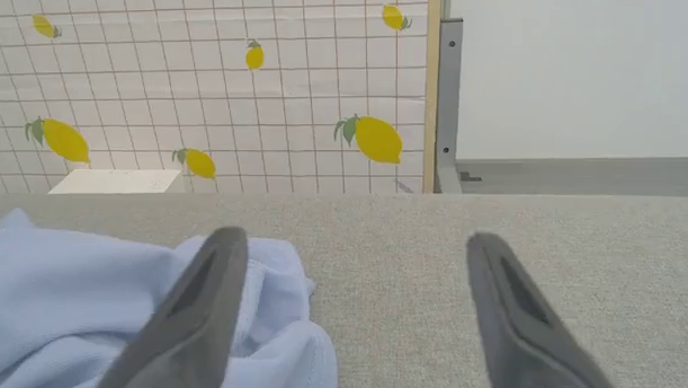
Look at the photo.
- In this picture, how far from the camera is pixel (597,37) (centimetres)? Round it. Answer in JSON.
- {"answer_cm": 105}
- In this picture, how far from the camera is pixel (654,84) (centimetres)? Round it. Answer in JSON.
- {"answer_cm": 108}
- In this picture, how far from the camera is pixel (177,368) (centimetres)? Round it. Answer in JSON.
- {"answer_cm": 8}
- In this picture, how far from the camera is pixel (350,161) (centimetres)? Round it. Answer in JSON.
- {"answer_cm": 102}
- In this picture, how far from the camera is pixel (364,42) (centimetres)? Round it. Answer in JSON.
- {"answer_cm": 91}
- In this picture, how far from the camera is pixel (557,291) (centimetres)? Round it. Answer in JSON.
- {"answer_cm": 36}
